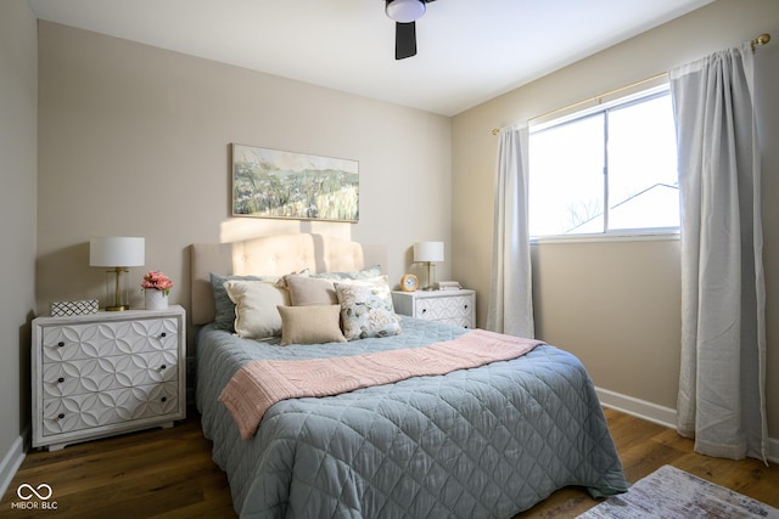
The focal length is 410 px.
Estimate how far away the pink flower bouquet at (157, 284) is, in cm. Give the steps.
Edge pixels: (142, 279), (172, 286)
Real size ≈ 20.0 cm
Size in the image = √((172 - 142)² + (286 - 279)²) = 31 px
Distance from the camera = focal length · real size / size in the image = 410 · 20.0 / 31 = 264.5 cm
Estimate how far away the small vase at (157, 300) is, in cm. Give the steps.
Edge pixels: (144, 299), (168, 299)
Real size ≈ 15.8 cm
Size in the image = 168 - 144 = 24 px
Distance from the camera = focal length · real size / size in the image = 410 · 15.8 / 24 = 269.9 cm
